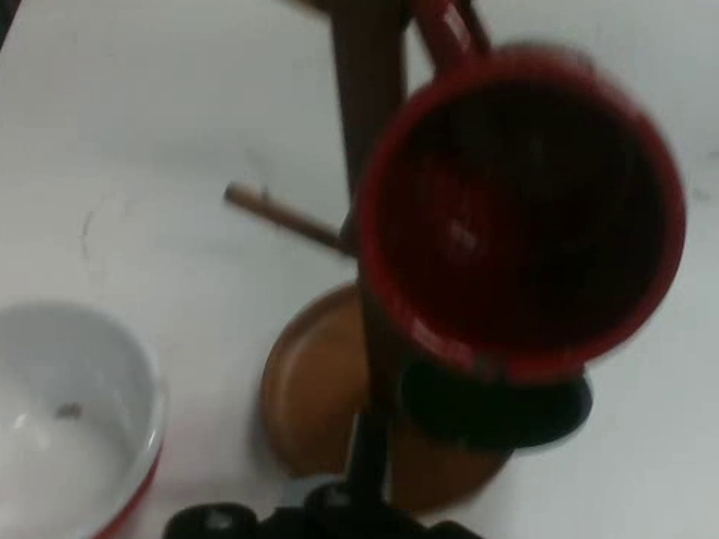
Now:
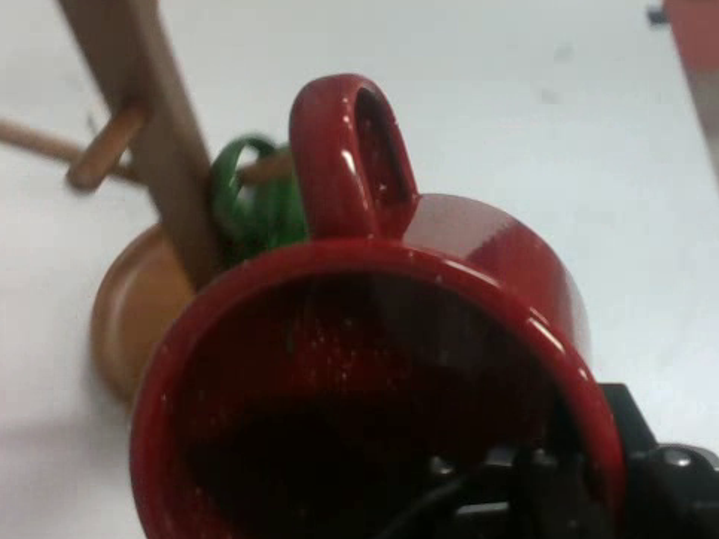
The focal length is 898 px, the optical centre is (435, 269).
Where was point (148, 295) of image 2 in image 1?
[315, 362]
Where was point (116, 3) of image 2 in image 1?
[387, 87]
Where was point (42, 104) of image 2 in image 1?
[218, 177]
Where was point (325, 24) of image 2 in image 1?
hidden
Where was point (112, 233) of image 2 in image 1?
[279, 300]
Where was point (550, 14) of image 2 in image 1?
[702, 117]
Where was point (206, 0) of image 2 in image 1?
hidden
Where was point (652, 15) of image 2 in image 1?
out of view
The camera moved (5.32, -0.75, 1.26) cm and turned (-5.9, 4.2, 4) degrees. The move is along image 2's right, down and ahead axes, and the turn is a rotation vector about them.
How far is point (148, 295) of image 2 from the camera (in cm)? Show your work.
In image 1: (315, 362)
Lens distortion: small
Corrected for the turn = (315, 362) rotated by (5.9, -4.2, -4) degrees = (252, 280)
Disparity in x = 252 - 148 = 104 px
Pixels from centre = 252 - 435 = -183 px
Depth = (focal length · move right - pixels from centre · move ahead) / disparity = (898 · 5.32 - (-183) · 1.26) / 104 = (4777.36 - (-230.58)) / 104 = 5007.94 / 104 = 48.2 cm
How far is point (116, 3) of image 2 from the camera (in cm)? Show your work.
In image 1: (387, 87)
Lens distortion: small
Corrected for the turn = (387, 87) rotated by (5.9, -4.2, -4) degrees = (302, -7)
Disparity in x = 302 - 116 = 186 px
Pixels from centre = 302 - 435 = -133 px
Depth = (focal length · move right - pixels from centre · move ahead) / disparity = (898 · 5.32 - (-133) · 1.26) / 186 = (4777.36 - (-167.58)) / 186 = 4944.94 / 186 = 26.6 cm
